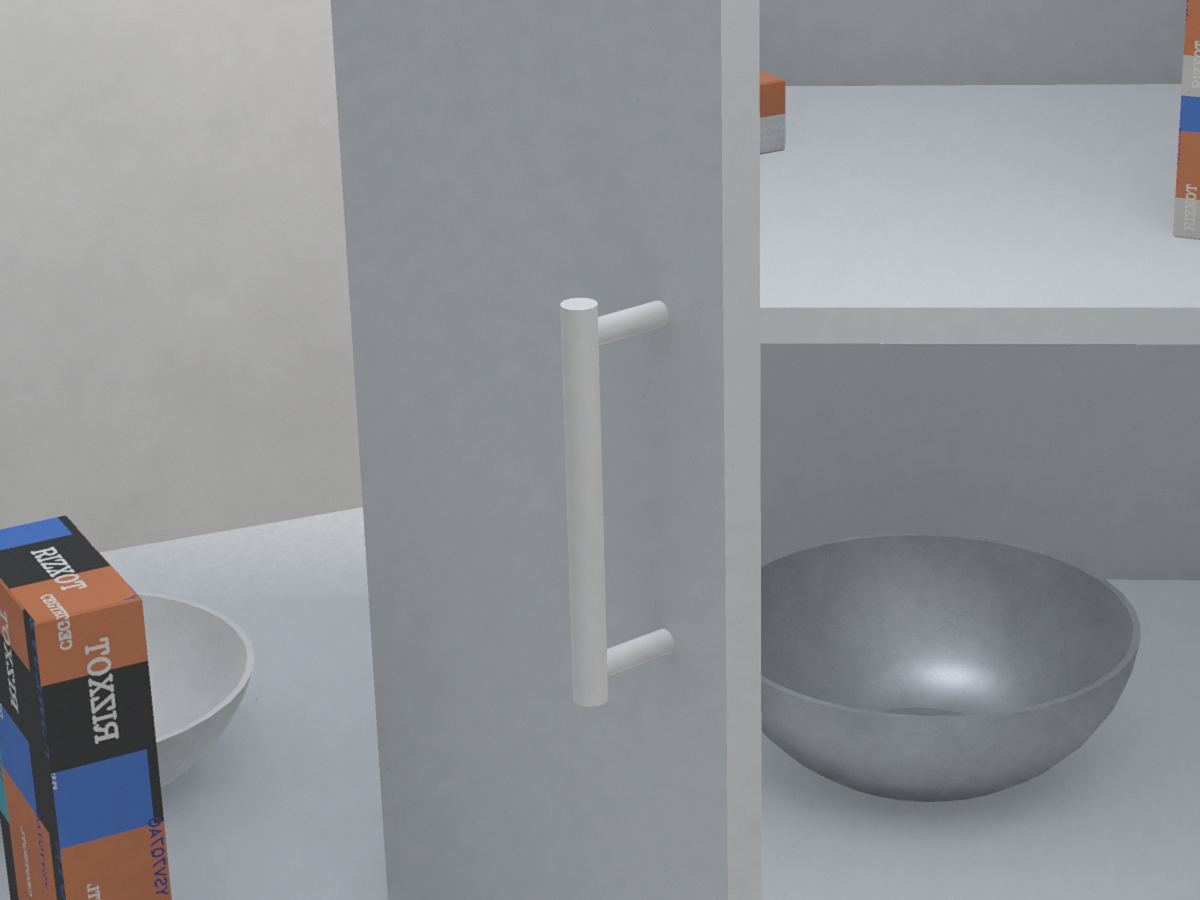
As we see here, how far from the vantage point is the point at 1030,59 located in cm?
120.8

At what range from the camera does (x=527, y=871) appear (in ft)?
3.087

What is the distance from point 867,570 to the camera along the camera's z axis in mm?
1201

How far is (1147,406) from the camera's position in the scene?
1267 millimetres

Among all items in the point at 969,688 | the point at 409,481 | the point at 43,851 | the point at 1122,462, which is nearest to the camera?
the point at 409,481

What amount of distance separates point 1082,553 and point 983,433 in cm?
8.0

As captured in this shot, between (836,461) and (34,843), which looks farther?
(836,461)

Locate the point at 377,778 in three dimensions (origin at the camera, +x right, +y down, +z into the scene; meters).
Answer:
(-0.097, 0.143, 1.166)

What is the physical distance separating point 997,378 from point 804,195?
0.240 m

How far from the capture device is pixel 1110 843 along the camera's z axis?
1.074 m

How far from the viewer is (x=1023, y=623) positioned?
1.184m

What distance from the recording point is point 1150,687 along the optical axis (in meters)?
1.197

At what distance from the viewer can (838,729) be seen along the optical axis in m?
1.055

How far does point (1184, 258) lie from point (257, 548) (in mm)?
583

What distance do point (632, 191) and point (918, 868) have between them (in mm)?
380

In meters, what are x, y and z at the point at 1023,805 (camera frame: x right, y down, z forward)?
(0.174, 0.146, 1.103)

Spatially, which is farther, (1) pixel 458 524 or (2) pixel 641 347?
(1) pixel 458 524
